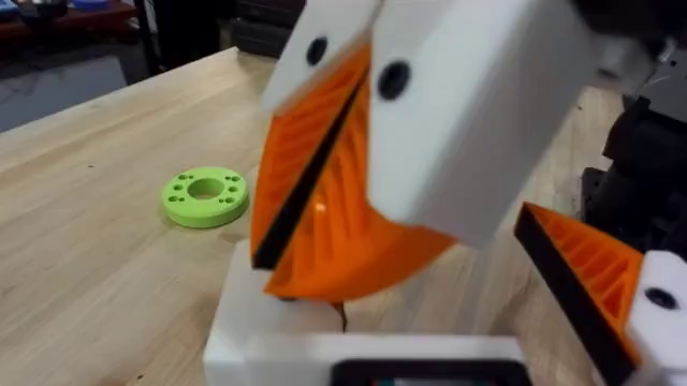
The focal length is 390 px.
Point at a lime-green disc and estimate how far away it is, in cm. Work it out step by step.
Position in the image: (206, 192)
Edge pixels: (161, 197), (247, 197)
Apparent size = 247 − 161 = 86 px
True size ≈ 8.8 cm
Depth = focal length × true size ÷ apparent size = 390 × 8.8 ÷ 86 = 39.9 cm
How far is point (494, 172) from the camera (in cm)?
10.0
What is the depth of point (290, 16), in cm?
75.9
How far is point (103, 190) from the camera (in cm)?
44.0
